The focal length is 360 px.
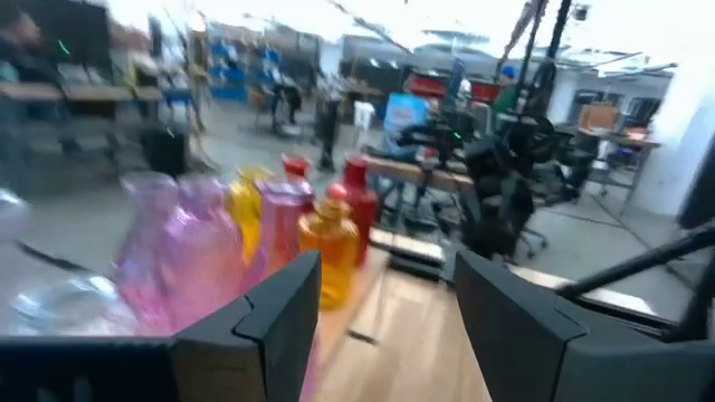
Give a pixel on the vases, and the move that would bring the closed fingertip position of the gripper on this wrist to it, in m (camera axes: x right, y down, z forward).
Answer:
(212,246), offset (-0.108, 0.009, 0.132)

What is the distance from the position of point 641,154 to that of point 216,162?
5586 mm

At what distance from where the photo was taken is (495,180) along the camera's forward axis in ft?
1.718

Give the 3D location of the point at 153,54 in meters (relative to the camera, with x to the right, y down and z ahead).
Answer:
(-2.430, -1.770, 4.226)

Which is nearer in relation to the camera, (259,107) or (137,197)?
(137,197)

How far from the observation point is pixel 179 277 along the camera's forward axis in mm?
240

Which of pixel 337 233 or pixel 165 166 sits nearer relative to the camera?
pixel 337 233

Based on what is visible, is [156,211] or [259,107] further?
[259,107]

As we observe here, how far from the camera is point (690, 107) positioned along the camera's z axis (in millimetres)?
4469

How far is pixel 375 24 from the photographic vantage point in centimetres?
499.9

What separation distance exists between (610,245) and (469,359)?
4.235 meters

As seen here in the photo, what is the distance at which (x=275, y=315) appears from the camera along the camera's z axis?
66 mm

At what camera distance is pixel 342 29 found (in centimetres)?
517.2

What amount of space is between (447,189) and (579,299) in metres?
1.104

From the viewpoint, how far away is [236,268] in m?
0.256

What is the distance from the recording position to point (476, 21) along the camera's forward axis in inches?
185.59

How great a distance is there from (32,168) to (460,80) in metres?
3.937

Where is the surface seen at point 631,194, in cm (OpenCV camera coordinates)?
(382.5, -13.3, 504.0)
